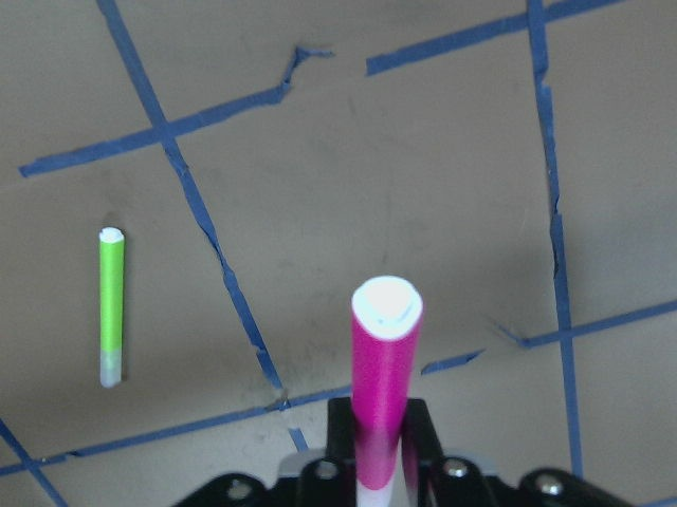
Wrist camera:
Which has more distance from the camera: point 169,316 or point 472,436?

Point 472,436

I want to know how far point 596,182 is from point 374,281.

About 28.5cm

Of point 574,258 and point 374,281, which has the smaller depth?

Point 374,281

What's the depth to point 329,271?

About 36.1cm

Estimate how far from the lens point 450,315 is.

About 38.1cm

